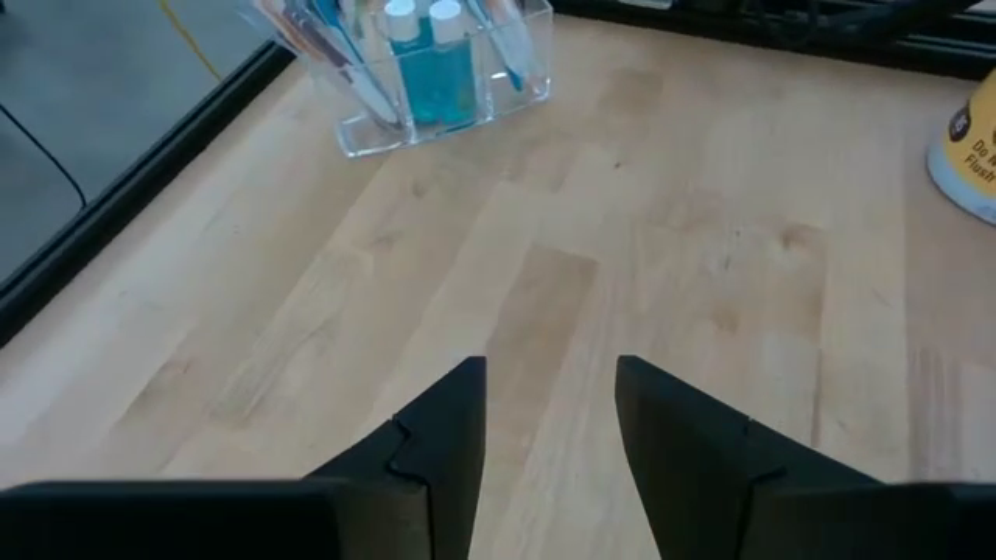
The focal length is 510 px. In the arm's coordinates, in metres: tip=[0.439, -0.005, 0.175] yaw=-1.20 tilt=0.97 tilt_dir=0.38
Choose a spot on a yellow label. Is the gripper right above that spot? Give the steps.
Yellow label: pixel (970, 142)
Spot straight below the gripper: (530, 527)
Offset right in the picture ≈ 0.297 m
Offset up in the picture ≈ 0.219 m
Picture right, in the arm's axes = (cos(yaw), sin(yaw)) = (cos(-1.20), sin(-1.20)) = (0.362, -0.932)
Picture up, in the arm's axes = (-sin(yaw), cos(yaw)) = (0.932, 0.362)
Move = offset right · picture right + offset up · picture up = 0.297 · (0.362, -0.932) + 0.219 · (0.932, 0.362) = (0.312, -0.198) m
Goal = tip + move = (0.439, -0.005) + (0.312, -0.198) = (0.751, -0.203) m
Length of the move = √(0.312² + (-0.198)²) = 0.370 m
Lined up (within 0.02 m)? 0.370 ≥ 0.02, so no
